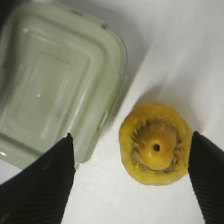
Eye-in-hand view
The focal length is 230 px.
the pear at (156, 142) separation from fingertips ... 3.2 centimeters
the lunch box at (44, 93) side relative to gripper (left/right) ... left
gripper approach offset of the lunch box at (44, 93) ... 6.8 centimeters
